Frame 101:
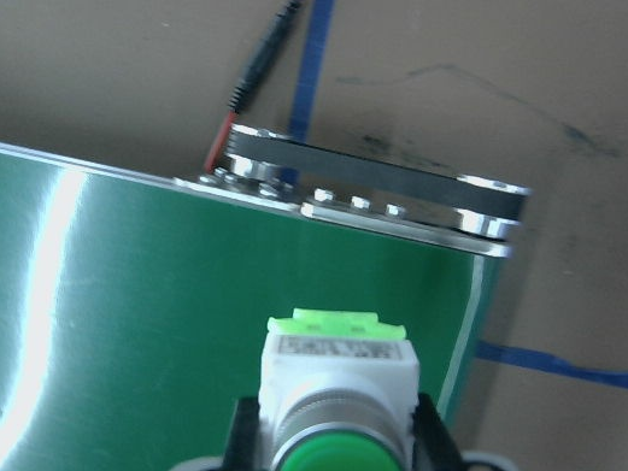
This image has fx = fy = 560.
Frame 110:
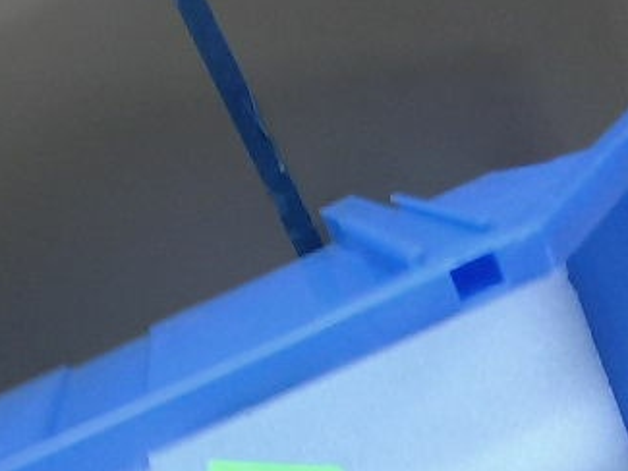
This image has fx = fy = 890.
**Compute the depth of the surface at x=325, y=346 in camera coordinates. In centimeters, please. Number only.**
19.3

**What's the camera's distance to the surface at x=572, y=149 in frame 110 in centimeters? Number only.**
34.1

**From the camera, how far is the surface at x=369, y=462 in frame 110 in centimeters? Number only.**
31.2

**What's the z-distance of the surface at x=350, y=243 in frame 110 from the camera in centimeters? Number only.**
29.7

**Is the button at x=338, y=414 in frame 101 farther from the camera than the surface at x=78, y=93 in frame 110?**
no

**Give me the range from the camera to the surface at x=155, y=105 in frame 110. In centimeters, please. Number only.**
31.5

